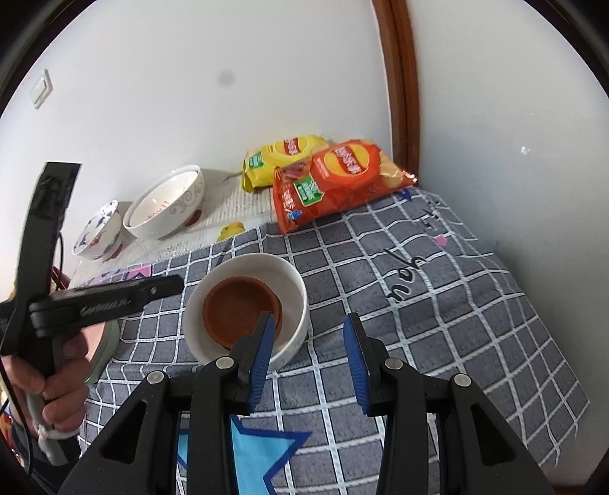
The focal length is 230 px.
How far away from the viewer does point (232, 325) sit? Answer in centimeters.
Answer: 20.3 centimeters, roughly.
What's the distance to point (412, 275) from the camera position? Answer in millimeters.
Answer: 224 millimeters, roughly.
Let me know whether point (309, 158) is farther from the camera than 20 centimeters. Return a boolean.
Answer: True
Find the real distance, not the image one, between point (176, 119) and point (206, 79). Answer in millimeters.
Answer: They're about 109 millimeters apart.
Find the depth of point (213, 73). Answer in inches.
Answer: 13.0 inches or so.
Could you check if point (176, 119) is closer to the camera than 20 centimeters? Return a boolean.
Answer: False
